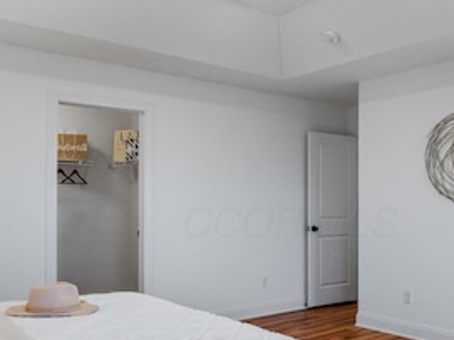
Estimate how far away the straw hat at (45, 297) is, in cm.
204.7
